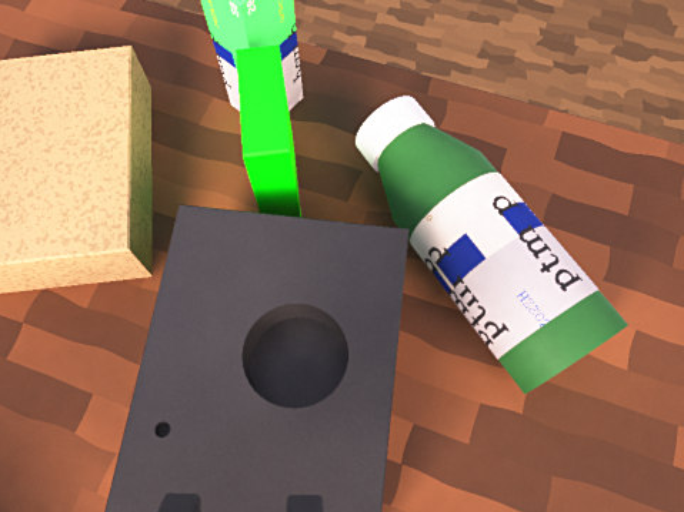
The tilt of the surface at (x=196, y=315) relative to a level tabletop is 0°.
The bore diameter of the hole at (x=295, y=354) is 3.3 cm.
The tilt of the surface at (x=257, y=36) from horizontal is 90°.
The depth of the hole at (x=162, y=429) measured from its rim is 0.4 cm.
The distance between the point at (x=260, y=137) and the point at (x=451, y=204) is 7.1 cm.
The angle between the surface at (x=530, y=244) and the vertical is 77°.
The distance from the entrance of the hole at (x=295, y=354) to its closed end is 1.6 cm.
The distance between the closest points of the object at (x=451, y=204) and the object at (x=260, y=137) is 2.6 cm.
